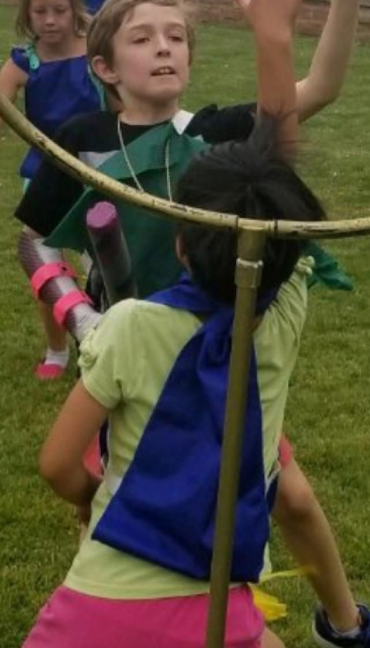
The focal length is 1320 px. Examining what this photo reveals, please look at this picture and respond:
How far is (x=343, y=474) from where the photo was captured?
15.0ft

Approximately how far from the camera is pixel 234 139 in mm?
2784

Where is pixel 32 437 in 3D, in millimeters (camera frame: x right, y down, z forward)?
(-554, 411, 4818)

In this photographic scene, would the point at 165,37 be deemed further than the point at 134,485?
Yes

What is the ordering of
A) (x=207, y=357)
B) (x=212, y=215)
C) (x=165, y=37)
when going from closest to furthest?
(x=212, y=215), (x=207, y=357), (x=165, y=37)

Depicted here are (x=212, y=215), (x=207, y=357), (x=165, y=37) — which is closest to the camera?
(x=212, y=215)

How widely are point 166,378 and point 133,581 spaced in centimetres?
34

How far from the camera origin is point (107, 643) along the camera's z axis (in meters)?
2.13

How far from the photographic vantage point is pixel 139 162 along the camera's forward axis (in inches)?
109

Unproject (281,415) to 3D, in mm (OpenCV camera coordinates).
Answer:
(164, 155, 2240)

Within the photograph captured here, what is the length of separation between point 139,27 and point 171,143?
0.81 ft

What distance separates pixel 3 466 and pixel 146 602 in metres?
2.52

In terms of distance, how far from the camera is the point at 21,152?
10175 mm

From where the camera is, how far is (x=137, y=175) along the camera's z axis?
2774mm

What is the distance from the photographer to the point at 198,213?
174 cm

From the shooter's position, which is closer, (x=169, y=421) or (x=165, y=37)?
(x=169, y=421)

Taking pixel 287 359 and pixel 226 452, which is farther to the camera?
pixel 287 359

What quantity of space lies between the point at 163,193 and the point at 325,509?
1.78 meters

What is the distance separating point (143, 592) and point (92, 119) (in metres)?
1.24

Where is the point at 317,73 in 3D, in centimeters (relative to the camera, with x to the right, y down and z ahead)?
(25, -47, 248)

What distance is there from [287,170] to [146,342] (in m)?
0.35

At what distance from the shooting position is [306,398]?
17.3 feet

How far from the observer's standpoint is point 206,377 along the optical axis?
206cm
